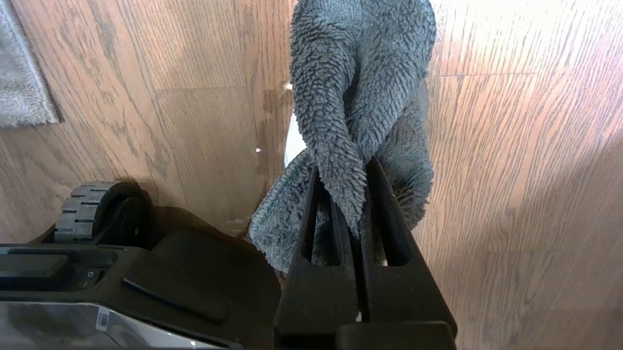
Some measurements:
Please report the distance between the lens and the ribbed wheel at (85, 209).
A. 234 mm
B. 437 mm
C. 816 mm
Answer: B.
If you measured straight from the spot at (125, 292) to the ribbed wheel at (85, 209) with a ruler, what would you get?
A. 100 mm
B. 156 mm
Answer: B.
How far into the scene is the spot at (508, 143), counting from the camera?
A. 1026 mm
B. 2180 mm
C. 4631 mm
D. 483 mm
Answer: D.
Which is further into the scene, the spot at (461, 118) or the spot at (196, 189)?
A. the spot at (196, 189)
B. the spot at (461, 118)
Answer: A.
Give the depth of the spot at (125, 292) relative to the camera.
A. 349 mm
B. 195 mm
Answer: A.
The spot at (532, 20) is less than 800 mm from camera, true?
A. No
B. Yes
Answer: B.
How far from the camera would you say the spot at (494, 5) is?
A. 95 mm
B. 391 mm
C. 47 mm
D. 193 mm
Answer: B.
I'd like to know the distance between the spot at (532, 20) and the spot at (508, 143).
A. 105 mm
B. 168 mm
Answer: B.
